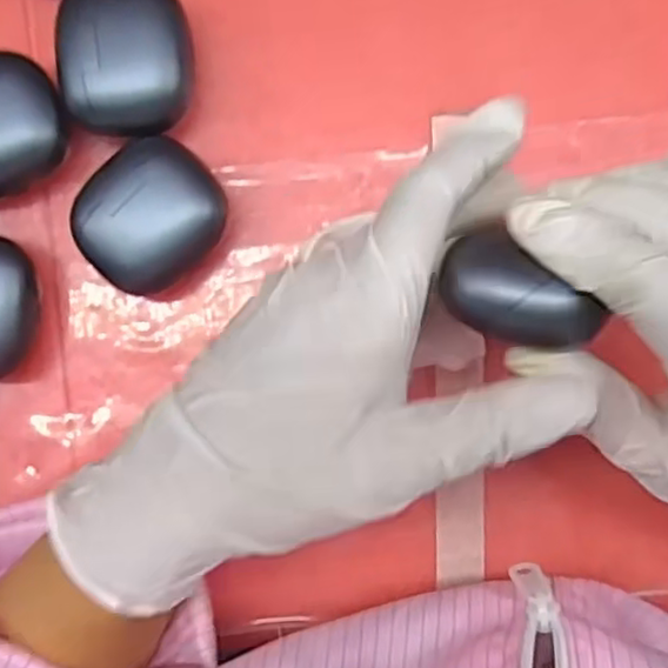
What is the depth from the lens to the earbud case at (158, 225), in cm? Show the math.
Opposite edges: (94, 269), (202, 161)
Real size across the line of sight ~ 5.9 cm
Size in pixels = sqrt((202 - 94)**2 + (269 - 161)**2) = 153 px
Focal length ~ 770 px
Distance from the camera = focal length * real size / size in pixels = 770 * 5.9 / 153 = 29.7 cm
